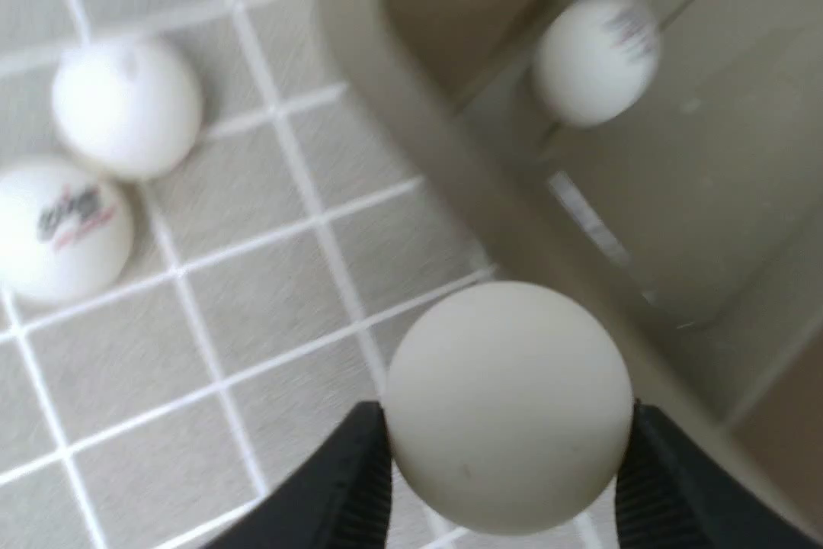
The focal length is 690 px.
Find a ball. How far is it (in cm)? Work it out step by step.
Pixel: (509, 395)
Opposite edges: (390, 438), (628, 378)
Apparent size = √((628 − 390)² + (438 − 378)²) = 245 px
Actual size ≈ 3.7 cm
Depth = focal length × actual size ÷ apparent size = 690 × 3.7 ÷ 245 = 10.4 cm
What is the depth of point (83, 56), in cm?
19.5
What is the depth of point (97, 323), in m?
0.215
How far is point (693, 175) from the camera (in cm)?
27.4
